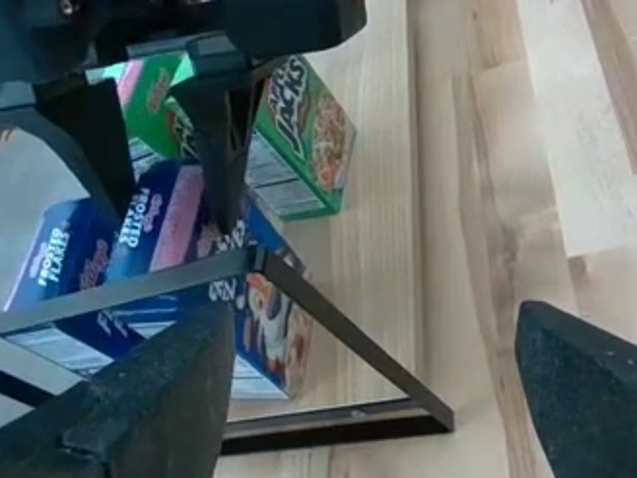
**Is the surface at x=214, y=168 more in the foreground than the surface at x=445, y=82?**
Yes.

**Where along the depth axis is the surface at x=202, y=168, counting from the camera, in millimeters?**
255 millimetres.

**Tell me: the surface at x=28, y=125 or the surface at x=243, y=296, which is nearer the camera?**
The surface at x=28, y=125.

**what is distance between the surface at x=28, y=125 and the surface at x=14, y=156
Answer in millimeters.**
3082 millimetres.

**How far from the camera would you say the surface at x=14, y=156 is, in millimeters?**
3002 millimetres.

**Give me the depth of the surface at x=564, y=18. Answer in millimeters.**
445 millimetres.

